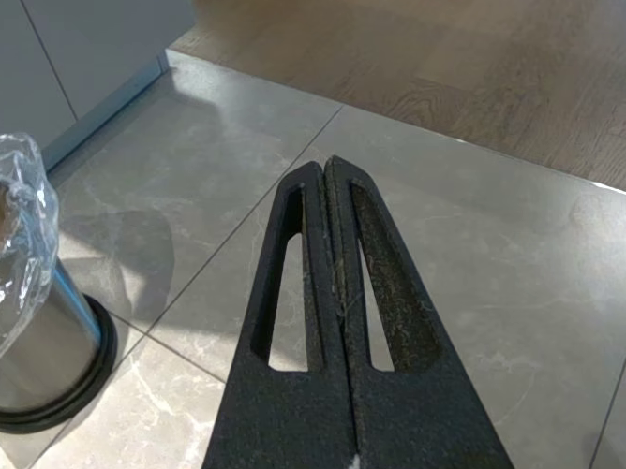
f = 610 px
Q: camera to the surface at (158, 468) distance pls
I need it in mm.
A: 769 mm
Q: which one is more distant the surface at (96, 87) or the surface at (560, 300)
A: The surface at (96, 87)
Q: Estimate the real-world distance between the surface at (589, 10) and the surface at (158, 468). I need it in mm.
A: 1230 mm
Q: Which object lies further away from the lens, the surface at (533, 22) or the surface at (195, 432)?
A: The surface at (533, 22)
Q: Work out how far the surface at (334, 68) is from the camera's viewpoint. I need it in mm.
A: 1249 mm
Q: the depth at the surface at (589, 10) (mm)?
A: 1302 mm
